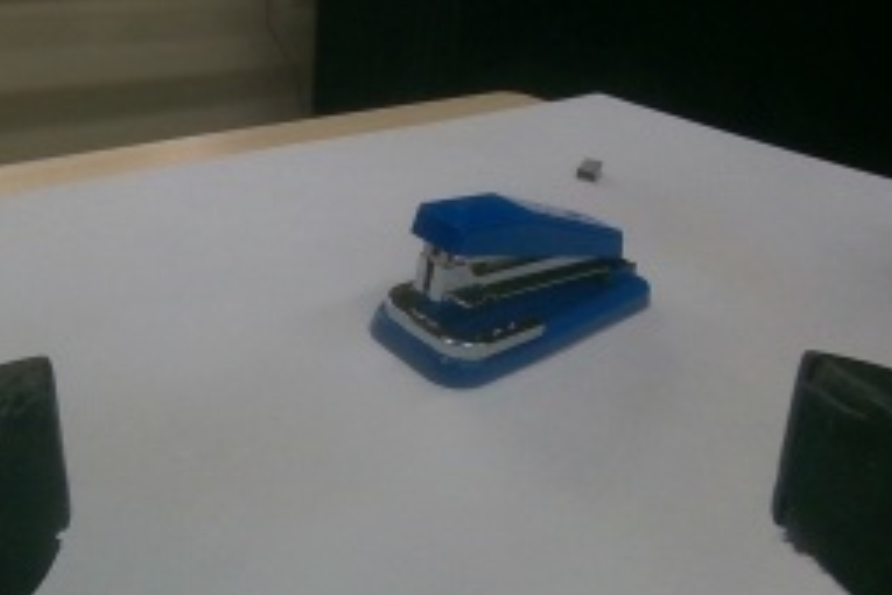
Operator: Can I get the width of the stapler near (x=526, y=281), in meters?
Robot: About 0.070 m.
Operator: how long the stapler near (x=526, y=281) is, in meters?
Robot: My estimate is 0.110 m.
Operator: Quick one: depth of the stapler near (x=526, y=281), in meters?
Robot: It's about 0.312 m away.
